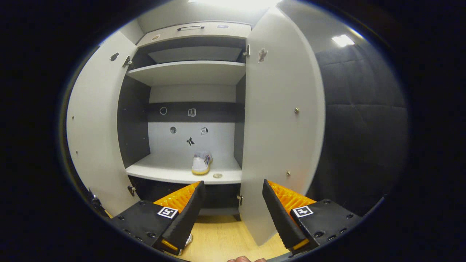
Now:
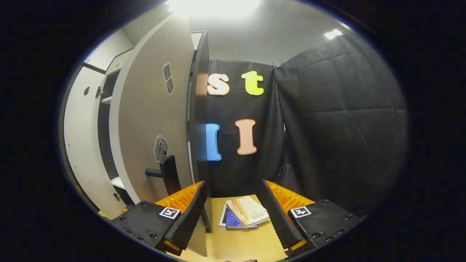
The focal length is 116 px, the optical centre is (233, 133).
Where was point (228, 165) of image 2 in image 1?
hidden
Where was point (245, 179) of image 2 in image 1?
hidden
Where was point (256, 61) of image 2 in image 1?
hidden
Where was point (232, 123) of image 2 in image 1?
hidden
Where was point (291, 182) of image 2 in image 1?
hidden
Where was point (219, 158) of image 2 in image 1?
hidden
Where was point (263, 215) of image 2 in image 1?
hidden
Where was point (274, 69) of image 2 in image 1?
hidden
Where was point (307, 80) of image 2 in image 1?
hidden
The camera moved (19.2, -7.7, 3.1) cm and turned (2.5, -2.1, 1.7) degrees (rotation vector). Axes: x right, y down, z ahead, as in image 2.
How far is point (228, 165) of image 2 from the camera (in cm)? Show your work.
In image 1: hidden, so can't triangulate
Estimated depth: about 85.7 cm
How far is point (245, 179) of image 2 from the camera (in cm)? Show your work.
In image 1: hidden, so can't triangulate
Estimated depth: about 92.1 cm
